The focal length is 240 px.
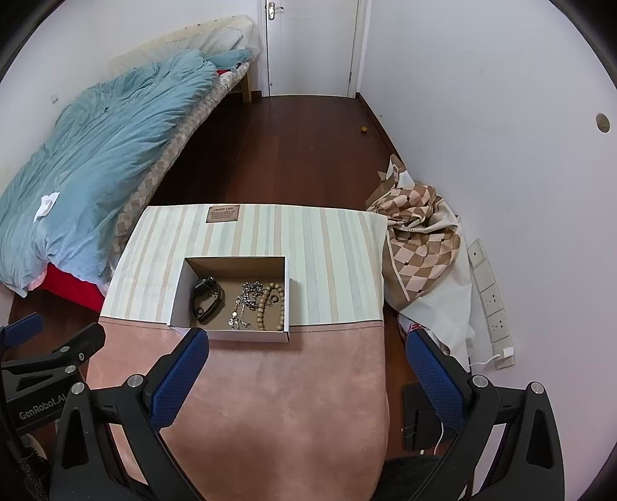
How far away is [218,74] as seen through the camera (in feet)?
3.699

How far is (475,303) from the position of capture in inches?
26.16

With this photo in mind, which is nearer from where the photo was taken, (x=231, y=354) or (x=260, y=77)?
(x=231, y=354)

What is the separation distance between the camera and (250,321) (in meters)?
0.378

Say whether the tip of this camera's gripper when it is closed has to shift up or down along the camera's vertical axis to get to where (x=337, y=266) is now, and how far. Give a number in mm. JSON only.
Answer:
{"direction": "up", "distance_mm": 28}

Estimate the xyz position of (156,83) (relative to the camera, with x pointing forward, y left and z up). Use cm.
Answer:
(93.4, 93.8, 111.2)

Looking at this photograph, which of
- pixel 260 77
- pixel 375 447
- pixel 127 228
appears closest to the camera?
pixel 375 447

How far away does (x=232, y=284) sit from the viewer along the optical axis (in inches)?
16.17

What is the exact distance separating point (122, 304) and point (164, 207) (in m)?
0.264

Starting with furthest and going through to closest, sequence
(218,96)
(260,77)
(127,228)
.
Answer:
(260,77)
(218,96)
(127,228)

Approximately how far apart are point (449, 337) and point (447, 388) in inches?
25.99

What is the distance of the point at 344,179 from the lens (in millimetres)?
1246

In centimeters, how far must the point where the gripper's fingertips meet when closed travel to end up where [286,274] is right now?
22.1

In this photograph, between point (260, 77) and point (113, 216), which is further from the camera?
point (260, 77)

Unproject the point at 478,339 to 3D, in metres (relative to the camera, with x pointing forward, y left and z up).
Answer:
(0.626, -0.589, -0.265)

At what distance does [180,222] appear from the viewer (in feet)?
1.597

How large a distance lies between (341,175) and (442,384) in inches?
51.87

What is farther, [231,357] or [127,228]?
[127,228]

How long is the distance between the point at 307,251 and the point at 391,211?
46.8cm

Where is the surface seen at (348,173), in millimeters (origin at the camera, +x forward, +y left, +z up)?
(1276, -239, 504)

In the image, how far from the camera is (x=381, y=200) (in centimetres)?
84.3

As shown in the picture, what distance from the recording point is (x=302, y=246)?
1.508ft

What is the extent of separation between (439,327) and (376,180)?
0.924m

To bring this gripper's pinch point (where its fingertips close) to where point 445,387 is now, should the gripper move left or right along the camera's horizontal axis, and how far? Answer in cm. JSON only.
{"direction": "right", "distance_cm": 5.0}

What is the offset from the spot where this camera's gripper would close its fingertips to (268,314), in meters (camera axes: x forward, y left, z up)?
(0.257, 0.065, -0.051)

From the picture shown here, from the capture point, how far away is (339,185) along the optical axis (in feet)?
4.005

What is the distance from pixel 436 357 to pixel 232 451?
0.353 meters
